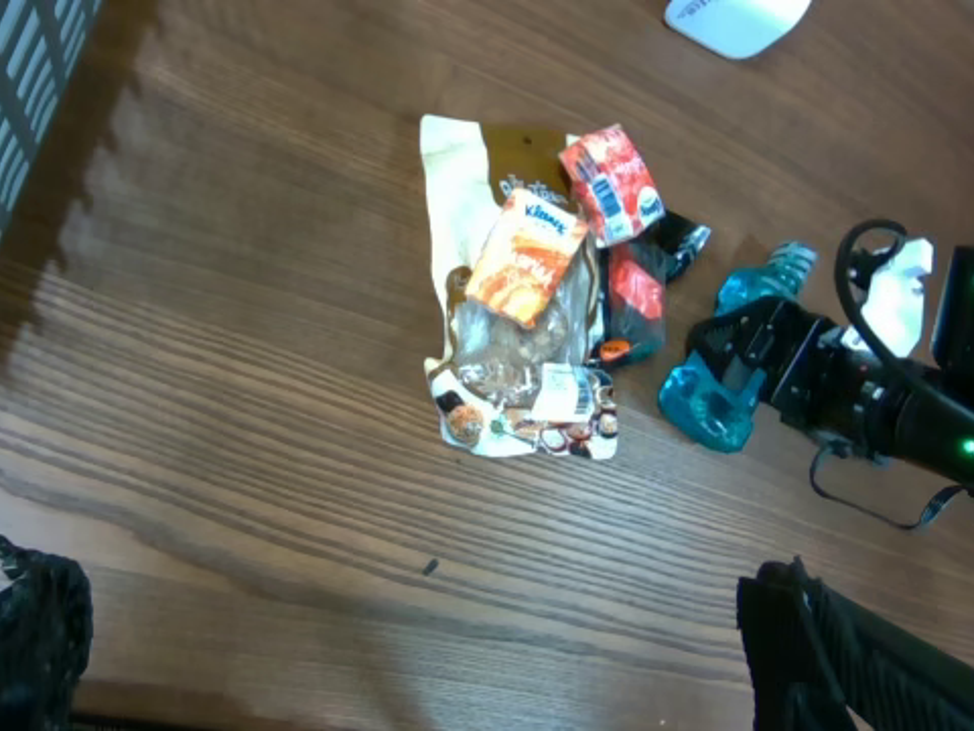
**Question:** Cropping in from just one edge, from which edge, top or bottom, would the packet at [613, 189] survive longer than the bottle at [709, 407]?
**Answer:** bottom

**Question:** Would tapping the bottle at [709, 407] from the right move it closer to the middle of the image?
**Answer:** yes

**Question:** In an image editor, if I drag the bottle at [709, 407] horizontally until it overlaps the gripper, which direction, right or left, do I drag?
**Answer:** left

